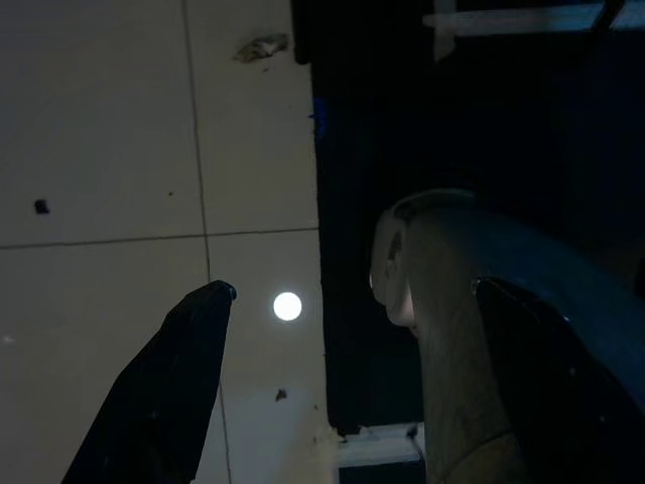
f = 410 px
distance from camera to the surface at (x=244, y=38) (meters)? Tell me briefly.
The depth of the surface at (x=244, y=38) is 0.671 m.
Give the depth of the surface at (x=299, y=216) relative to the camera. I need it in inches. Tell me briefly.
The depth of the surface at (x=299, y=216) is 27.6 in.
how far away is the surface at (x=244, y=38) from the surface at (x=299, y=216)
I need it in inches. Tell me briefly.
From the surface at (x=299, y=216) to the surface at (x=244, y=38) it is 11.9 in.
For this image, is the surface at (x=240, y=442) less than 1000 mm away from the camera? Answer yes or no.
Yes
